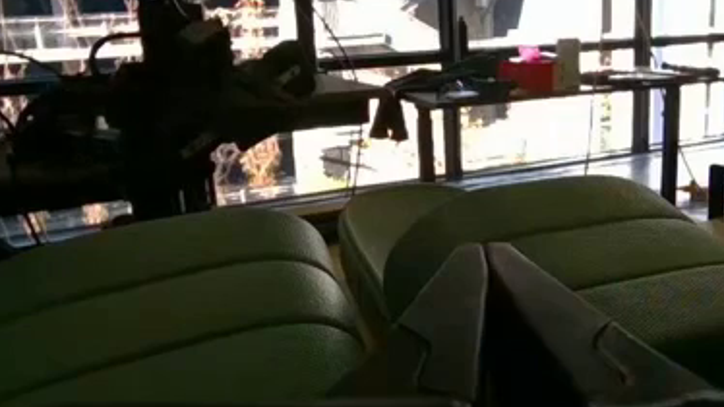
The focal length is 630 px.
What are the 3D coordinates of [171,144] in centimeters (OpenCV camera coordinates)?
(-20.2, -6.4, 69.7)

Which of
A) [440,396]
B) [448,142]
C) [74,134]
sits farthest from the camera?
[448,142]

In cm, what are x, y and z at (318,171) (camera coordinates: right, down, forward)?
(-22.2, -17.4, 341.2)

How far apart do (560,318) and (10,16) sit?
387.6cm

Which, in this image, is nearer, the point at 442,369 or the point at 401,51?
the point at 442,369

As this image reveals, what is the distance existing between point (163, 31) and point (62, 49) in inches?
124.39

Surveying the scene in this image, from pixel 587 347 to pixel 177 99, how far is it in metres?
0.655

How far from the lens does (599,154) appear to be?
12.773 feet

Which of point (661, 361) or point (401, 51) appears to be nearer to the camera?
point (661, 361)

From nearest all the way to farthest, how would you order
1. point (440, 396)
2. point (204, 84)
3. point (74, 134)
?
point (440, 396) < point (204, 84) < point (74, 134)

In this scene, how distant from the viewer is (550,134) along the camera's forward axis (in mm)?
3801

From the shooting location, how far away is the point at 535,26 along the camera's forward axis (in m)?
4.027

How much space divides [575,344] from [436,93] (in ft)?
8.720

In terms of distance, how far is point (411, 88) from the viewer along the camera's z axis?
2.859 m

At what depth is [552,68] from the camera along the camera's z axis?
260.1cm

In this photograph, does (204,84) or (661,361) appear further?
(204,84)

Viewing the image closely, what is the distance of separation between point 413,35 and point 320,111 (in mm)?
2920

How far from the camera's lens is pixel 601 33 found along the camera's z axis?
162.34 inches

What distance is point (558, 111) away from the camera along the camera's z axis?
377.9 centimetres

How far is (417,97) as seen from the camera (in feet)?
8.689

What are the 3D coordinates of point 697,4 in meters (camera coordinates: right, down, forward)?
(2.405, -1.418, 4.175)

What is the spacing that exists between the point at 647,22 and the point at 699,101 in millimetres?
693

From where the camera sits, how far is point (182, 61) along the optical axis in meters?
0.655
